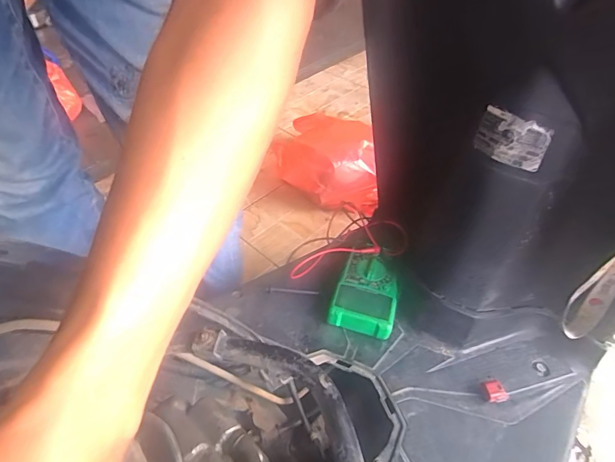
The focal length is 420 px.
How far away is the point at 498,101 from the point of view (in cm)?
39.5

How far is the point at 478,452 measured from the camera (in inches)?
16.45

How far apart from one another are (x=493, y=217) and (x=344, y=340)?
0.224m

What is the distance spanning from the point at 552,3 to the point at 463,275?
0.275m

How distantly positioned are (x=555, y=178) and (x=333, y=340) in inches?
11.72

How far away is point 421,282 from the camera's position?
52.2cm

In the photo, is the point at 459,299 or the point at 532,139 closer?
the point at 532,139

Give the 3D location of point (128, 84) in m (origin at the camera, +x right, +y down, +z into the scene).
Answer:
(-0.191, -0.156, 0.445)

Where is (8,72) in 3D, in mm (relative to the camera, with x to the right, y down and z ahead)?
(-313, -166, 436)

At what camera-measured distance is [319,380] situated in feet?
1.057

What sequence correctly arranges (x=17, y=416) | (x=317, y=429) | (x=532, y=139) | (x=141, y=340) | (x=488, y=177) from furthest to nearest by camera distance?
(x=317, y=429) > (x=488, y=177) > (x=532, y=139) > (x=141, y=340) > (x=17, y=416)

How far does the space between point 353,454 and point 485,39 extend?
1.218 ft

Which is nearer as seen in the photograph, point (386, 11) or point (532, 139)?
point (532, 139)

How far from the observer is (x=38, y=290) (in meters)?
0.302

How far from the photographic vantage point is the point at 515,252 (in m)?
0.444

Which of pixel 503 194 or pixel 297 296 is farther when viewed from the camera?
pixel 297 296

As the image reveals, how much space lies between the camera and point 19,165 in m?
0.467

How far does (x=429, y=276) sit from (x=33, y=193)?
48.9 centimetres

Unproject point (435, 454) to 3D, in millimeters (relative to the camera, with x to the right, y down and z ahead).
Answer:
(127, 222, 413)

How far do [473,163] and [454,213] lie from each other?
0.063 meters

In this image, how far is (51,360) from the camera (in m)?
0.175

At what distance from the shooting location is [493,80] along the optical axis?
393 millimetres

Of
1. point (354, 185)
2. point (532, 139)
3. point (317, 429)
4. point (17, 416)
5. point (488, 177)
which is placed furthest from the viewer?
point (354, 185)
